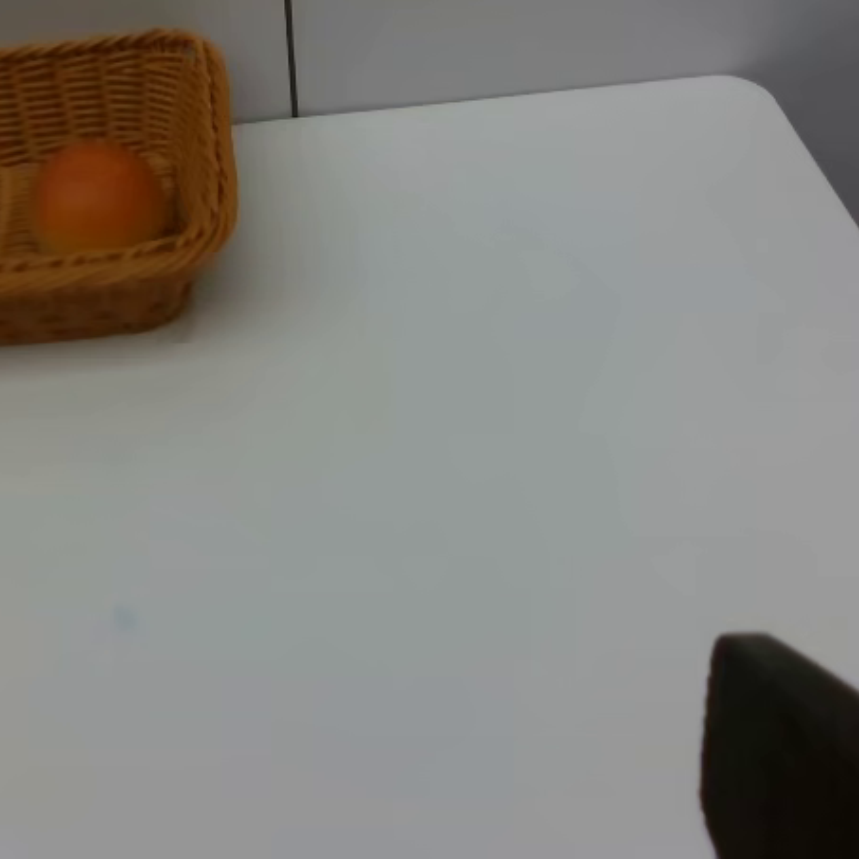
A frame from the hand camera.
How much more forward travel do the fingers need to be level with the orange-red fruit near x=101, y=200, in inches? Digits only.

17.3

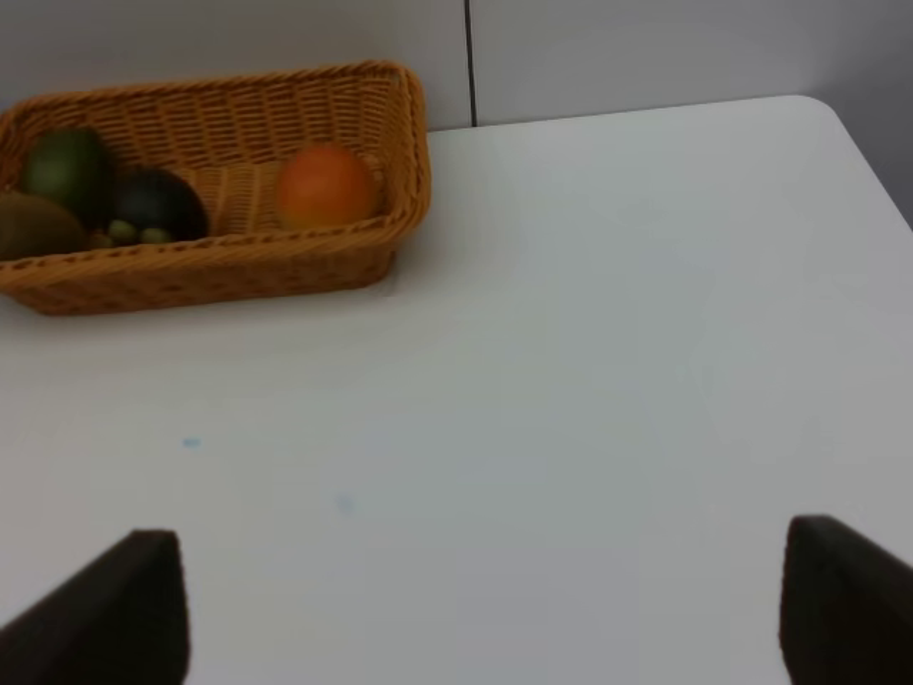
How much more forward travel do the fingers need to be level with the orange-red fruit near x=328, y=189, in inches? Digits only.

17.3

